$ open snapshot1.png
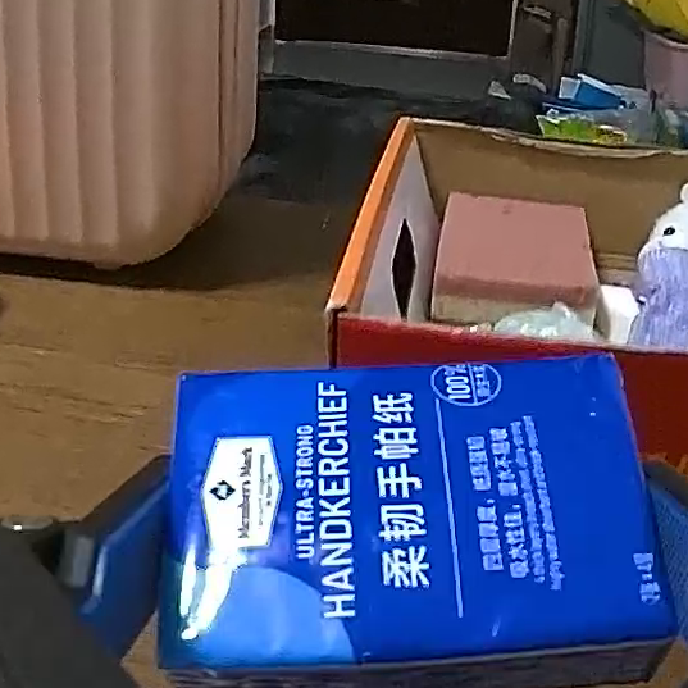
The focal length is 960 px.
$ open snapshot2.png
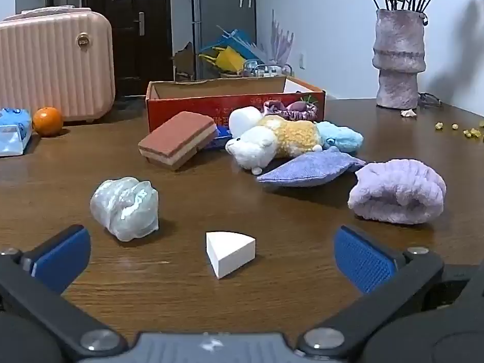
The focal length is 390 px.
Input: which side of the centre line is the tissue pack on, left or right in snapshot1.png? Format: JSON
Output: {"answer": "right"}
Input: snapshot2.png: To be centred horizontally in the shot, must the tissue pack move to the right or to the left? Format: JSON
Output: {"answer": "right"}
